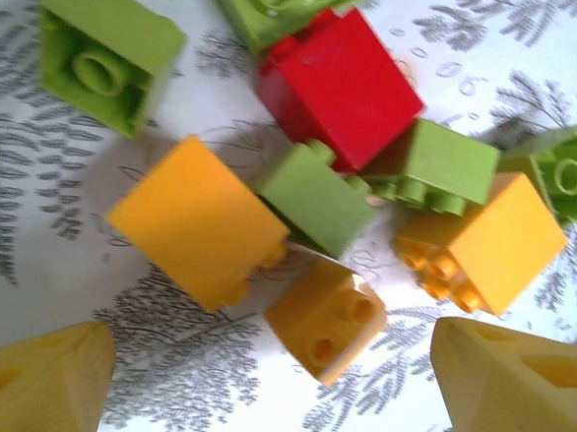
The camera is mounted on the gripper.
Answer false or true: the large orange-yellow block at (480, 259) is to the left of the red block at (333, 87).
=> false
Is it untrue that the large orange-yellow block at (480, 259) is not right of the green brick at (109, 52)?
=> yes
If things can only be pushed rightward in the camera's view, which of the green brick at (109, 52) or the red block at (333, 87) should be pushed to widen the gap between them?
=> the red block
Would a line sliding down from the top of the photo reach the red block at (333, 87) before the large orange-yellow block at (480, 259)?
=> yes
